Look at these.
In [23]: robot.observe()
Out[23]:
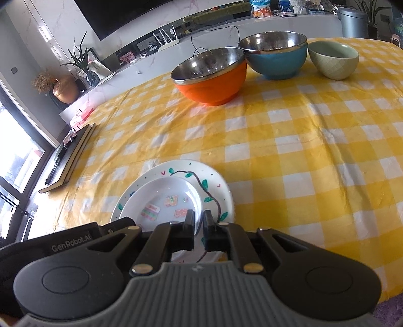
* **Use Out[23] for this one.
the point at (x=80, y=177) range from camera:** 330 millimetres.
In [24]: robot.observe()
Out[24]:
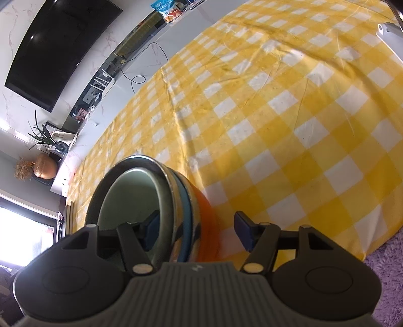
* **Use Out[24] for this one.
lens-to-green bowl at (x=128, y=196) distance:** 155 millimetres.
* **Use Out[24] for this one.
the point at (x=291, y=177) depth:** 153 millimetres.
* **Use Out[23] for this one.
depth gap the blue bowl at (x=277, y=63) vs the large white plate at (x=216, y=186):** 55 millimetres.
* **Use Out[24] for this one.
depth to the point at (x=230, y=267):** 55 millimetres.
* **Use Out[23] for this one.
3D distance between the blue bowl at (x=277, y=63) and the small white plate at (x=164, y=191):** 238 millimetres.
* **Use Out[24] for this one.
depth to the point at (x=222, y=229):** 177 millimetres.
